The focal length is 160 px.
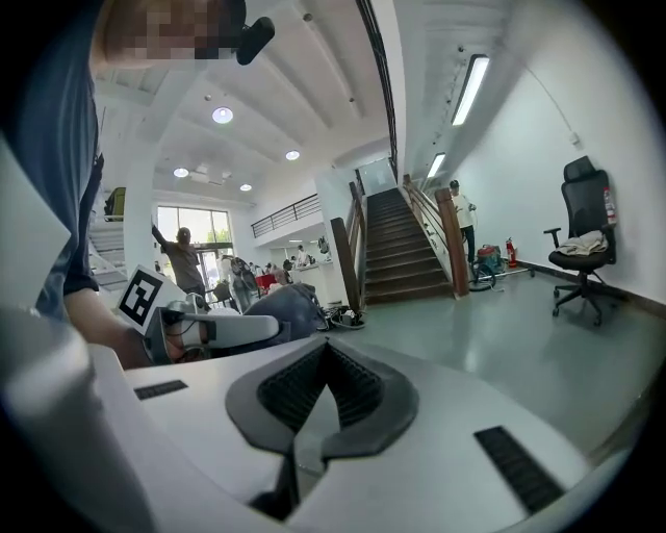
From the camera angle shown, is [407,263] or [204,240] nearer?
[407,263]

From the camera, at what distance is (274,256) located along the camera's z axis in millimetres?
8523

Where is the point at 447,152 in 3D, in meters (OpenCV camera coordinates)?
(2.640, -2.474, 2.658)

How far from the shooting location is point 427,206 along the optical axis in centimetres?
266.9

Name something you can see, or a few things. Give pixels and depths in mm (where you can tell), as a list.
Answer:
- cloth [584,244]
- staircase [401,245]: 2741 mm

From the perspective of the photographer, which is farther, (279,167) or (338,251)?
(279,167)

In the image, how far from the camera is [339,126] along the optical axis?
521.8 centimetres

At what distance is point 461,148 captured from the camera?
7.337ft

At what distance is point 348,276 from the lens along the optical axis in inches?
82.31

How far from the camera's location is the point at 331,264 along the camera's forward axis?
2.38m

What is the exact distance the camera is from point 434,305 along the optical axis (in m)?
1.57

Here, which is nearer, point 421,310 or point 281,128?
point 421,310

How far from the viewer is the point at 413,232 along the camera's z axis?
112.02 inches

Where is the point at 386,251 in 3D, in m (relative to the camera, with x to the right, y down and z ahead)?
(1.011, -0.188, 2.798)

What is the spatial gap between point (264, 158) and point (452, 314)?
24.178 feet

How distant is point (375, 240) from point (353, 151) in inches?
183.68

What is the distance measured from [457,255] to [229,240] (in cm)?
850.5

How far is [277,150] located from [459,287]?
7.13 m
